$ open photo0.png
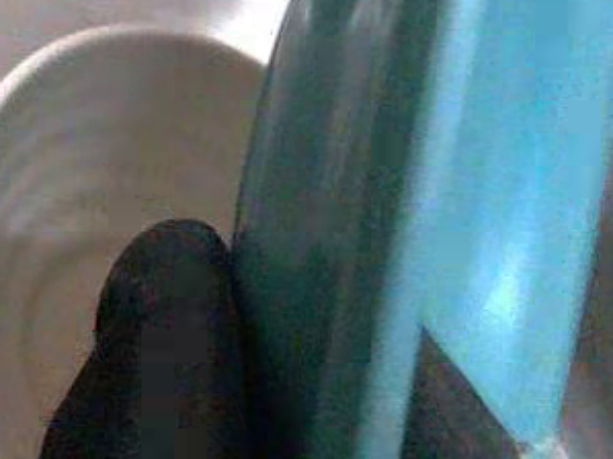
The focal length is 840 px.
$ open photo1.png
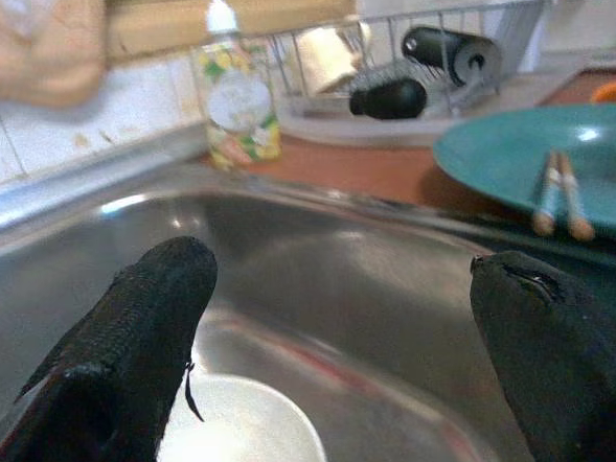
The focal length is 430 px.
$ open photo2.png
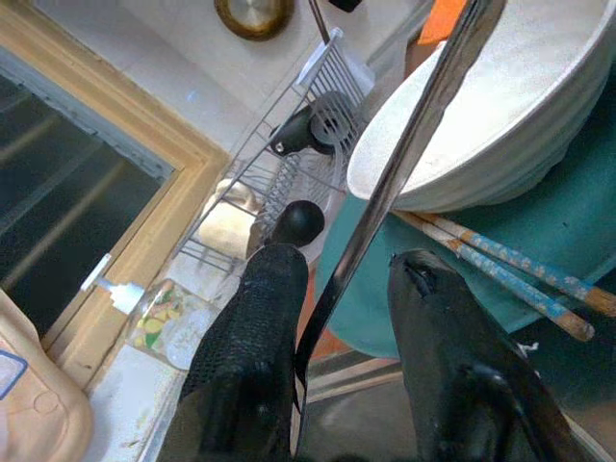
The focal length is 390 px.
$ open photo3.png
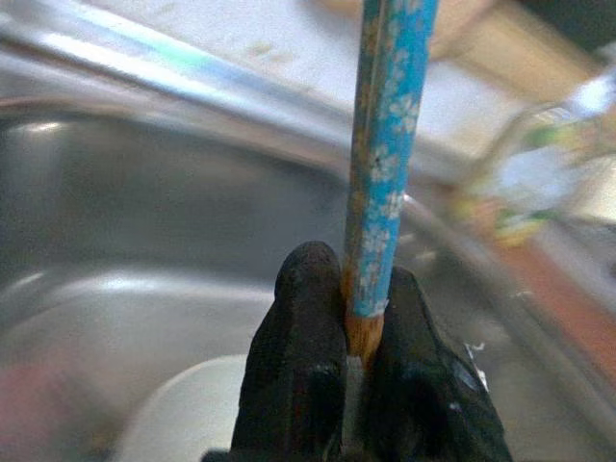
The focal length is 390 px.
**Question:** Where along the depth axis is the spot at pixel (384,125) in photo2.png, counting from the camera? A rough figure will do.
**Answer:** 30 cm

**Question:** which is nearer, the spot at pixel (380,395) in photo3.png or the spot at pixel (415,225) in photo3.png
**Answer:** the spot at pixel (380,395) in photo3.png

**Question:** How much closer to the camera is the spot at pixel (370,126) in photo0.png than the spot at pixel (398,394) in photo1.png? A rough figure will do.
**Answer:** 26 cm

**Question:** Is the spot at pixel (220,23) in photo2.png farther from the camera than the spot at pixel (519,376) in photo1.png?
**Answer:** yes

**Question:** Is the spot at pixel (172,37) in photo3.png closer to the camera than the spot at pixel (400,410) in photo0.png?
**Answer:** no

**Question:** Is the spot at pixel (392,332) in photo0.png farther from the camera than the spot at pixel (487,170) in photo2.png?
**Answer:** no

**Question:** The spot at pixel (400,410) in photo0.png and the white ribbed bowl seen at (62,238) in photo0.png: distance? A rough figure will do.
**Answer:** 18 cm

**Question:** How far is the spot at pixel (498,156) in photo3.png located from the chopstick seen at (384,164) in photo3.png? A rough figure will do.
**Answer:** 33 cm

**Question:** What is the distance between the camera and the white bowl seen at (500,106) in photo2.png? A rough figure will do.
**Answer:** 26 cm

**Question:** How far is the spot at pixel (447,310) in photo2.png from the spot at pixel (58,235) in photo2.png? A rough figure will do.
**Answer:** 64 cm

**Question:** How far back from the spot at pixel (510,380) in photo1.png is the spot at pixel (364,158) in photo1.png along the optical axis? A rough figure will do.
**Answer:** 34 cm

